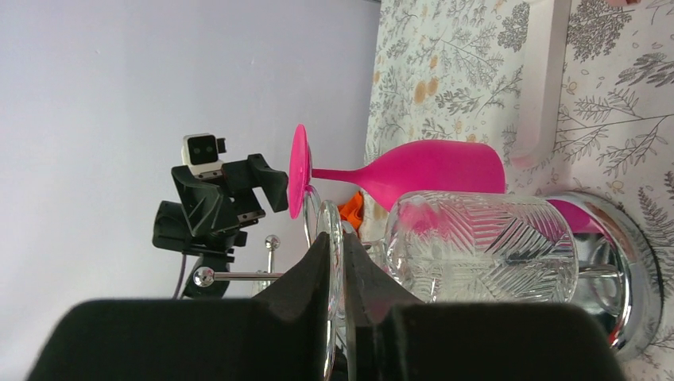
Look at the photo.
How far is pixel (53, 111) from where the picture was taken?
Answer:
69.4 centimeters
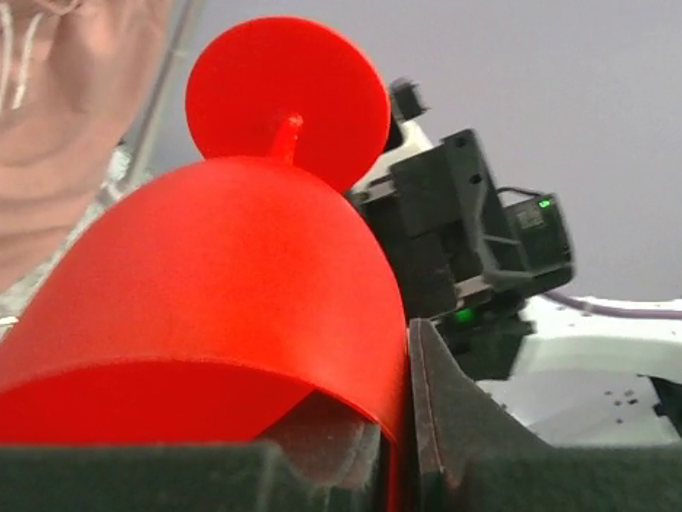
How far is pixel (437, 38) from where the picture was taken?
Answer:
82.8 centimeters
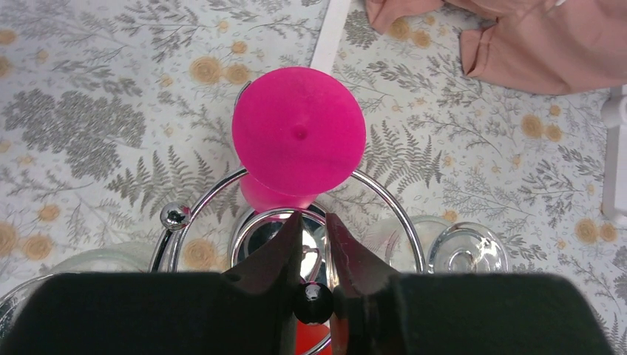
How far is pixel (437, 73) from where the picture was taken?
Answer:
48.3 centimeters
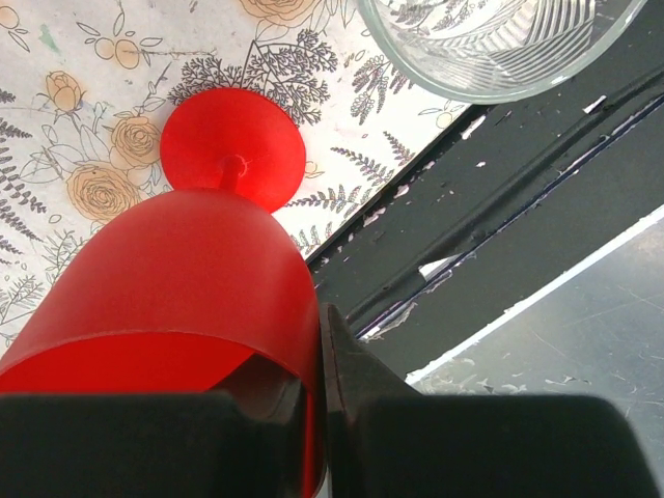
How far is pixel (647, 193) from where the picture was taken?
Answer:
25.2 centimeters
